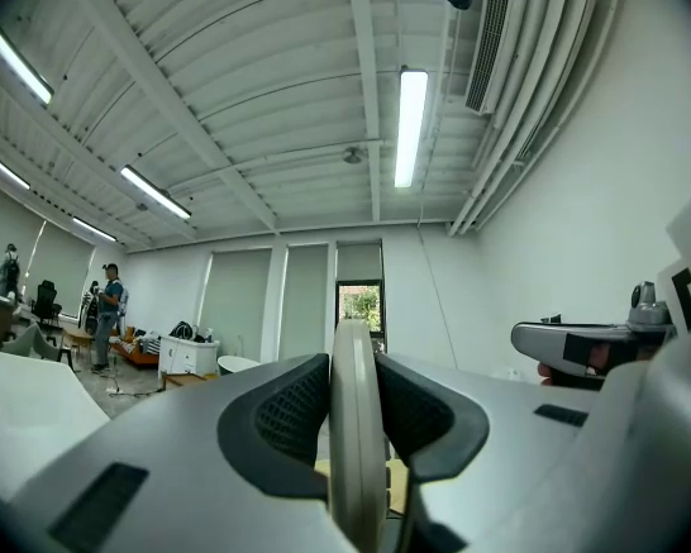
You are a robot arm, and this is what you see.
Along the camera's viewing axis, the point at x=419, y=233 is 3.2m out.
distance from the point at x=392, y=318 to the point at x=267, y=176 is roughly 2.7m
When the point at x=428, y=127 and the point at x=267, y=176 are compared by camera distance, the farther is the point at x=267, y=176.
